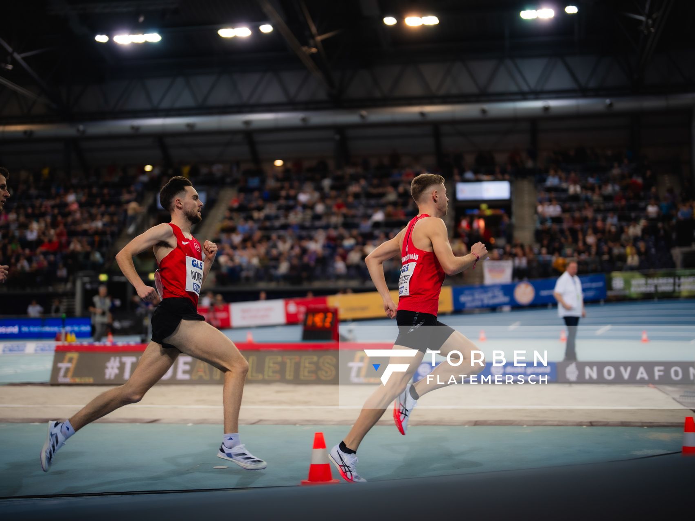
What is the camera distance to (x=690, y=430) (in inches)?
181

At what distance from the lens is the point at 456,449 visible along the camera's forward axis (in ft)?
17.5

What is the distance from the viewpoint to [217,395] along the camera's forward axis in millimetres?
9358

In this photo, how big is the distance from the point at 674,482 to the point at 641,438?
9.16ft

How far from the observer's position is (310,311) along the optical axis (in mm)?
14701

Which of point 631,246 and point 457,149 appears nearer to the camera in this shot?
point 631,246

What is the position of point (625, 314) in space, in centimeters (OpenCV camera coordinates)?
(760, 147, 1749)

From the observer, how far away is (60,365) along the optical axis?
11.0 meters

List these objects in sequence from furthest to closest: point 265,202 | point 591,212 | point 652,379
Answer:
point 265,202, point 591,212, point 652,379

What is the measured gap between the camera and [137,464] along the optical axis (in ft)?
16.3

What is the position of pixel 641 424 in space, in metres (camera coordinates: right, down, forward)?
(2.85, 1.59, 6.22)

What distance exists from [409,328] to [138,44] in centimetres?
2609

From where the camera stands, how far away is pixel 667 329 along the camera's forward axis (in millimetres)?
15611

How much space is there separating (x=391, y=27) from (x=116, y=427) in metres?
21.4

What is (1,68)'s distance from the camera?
27818 millimetres

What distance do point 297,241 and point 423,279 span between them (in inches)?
775

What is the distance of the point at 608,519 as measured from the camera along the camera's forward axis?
242 cm

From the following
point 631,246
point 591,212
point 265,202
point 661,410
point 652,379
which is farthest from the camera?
point 265,202

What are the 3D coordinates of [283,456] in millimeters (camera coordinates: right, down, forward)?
(-522, 1602, 5201)

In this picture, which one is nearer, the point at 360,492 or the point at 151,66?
the point at 360,492

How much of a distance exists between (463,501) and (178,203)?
11.0ft

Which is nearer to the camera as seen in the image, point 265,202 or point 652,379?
point 652,379

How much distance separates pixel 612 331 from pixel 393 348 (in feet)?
44.5
